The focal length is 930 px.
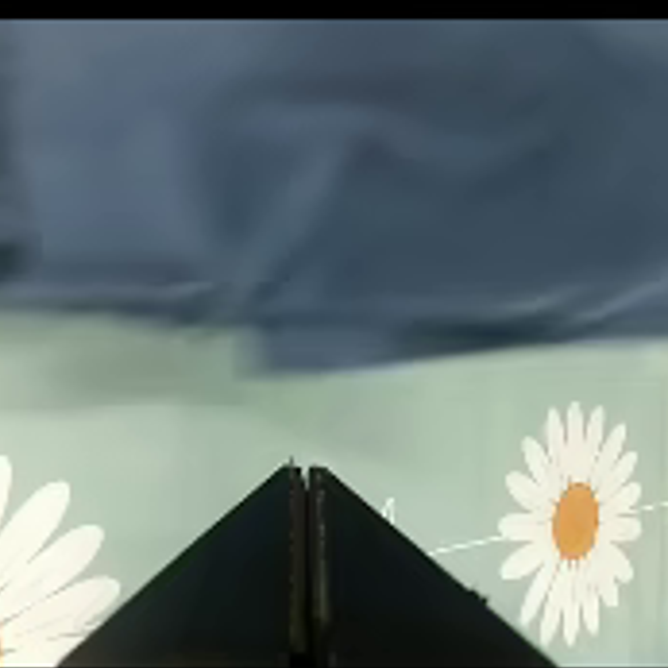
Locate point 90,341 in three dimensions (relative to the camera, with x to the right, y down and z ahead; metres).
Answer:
(-0.078, 0.002, 0.296)

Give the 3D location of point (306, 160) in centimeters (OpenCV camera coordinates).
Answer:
(-1.0, -6.6, 35.4)

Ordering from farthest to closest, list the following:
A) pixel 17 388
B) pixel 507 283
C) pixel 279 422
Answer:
pixel 507 283 → pixel 279 422 → pixel 17 388

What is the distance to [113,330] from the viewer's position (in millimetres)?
302

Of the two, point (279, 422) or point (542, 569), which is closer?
point (279, 422)

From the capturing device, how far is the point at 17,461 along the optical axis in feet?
0.917

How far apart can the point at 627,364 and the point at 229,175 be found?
259mm

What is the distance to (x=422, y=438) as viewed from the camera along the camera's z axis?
393mm

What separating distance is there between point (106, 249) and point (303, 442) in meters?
0.106

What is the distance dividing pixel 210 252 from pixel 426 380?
0.386 ft

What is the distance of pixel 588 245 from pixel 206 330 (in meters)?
0.229

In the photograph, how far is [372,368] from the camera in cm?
37.5

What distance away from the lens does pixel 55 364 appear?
0.947 ft

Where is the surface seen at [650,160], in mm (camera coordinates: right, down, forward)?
(170, -94, 504)

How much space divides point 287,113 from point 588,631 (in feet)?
0.984

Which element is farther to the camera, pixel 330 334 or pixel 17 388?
pixel 330 334

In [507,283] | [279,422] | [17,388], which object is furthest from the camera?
[507,283]

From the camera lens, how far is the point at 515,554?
1.413 ft

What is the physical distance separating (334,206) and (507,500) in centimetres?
16.3

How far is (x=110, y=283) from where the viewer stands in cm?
30.1

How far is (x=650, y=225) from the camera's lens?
1.655ft

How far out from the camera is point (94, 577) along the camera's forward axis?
295 millimetres
